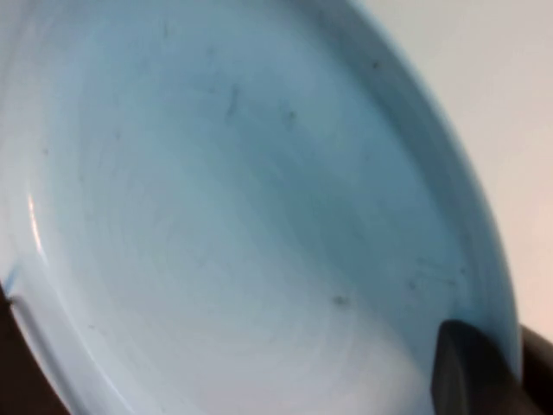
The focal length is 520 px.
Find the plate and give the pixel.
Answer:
(225,225)

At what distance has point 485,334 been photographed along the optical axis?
10.6cm

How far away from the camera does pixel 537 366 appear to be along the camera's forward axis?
9.4 cm

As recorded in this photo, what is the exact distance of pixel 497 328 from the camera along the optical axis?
0.360ft

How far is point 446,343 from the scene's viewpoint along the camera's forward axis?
0.11m

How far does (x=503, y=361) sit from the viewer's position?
3.72 inches
